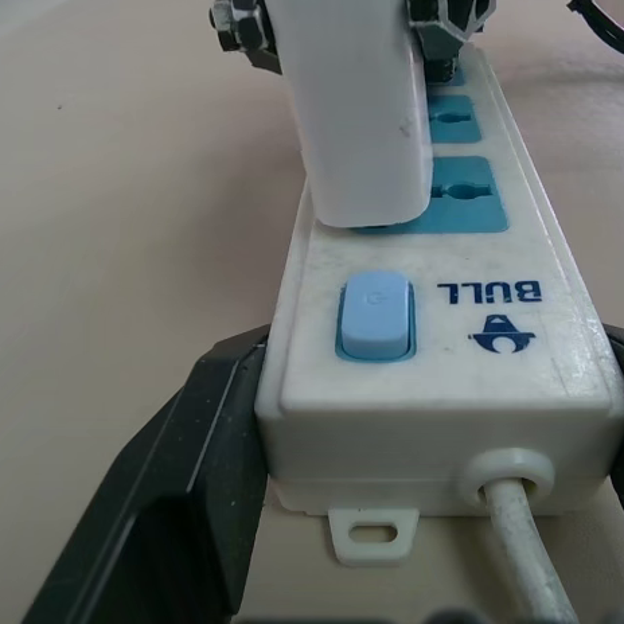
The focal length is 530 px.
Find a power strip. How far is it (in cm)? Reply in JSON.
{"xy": [510, 389], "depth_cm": 7.9}
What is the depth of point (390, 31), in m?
0.081
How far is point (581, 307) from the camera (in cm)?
9.2
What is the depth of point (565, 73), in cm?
25.9
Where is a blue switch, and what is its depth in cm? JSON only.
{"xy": [375, 314], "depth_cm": 8.8}
